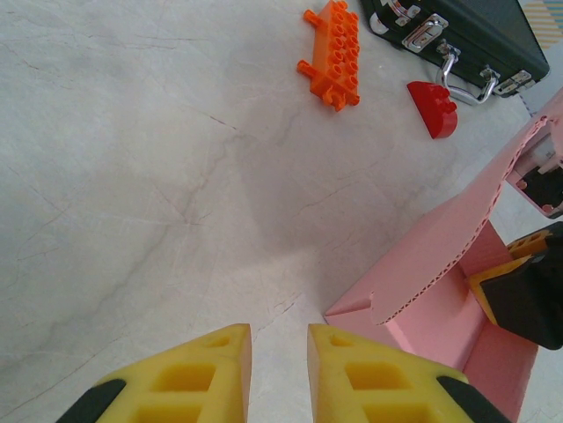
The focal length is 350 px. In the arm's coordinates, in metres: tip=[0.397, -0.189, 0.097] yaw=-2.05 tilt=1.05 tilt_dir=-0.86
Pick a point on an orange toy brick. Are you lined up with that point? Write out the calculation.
Orange toy brick: pixel (332, 72)
Going straight down, the gripper lands at: (184, 361)
Error right in the picture ~ 0.076 m
Error up in the picture ~ 0.194 m
Picture right, in the arm's axes = (cos(yaw), sin(yaw)) = (cos(-2.05), sin(-2.05)) = (-0.461, -0.887)
Picture up, in the arm's axes = (-sin(yaw), cos(yaw)) = (0.887, -0.461)
Move = error right * picture right + error up * picture up = 0.076 * (-0.461, -0.887) + 0.194 * (0.887, -0.461) = (0.137, -0.157) m
Goal = tip + move = (0.397, -0.189) + (0.137, -0.157) = (0.534, -0.346) m
Distance to move = sqrt(0.137**2 + (-0.157)**2) = 0.208 m
Lined up (within 0.02 m)? 0.208 >= 0.02, so no
